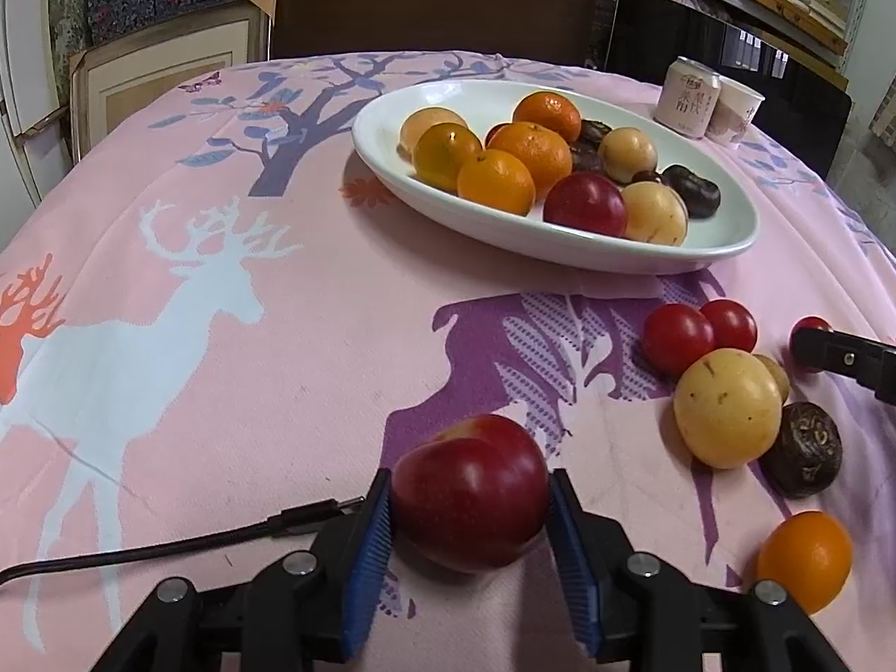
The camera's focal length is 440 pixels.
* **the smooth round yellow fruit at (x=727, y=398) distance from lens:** 0.126 metres
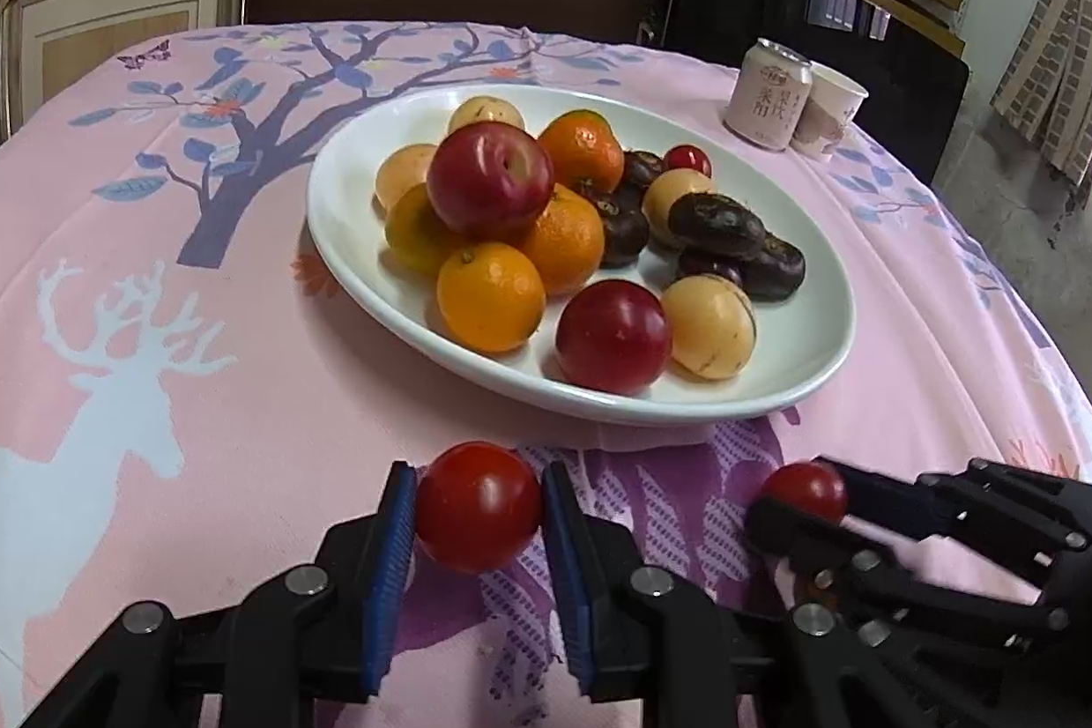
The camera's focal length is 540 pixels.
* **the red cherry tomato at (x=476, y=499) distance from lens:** 0.111 metres
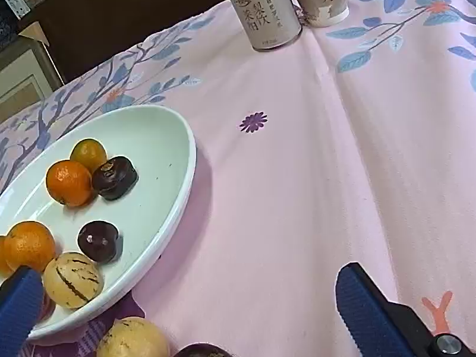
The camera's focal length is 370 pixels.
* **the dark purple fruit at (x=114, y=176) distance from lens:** 0.307 metres
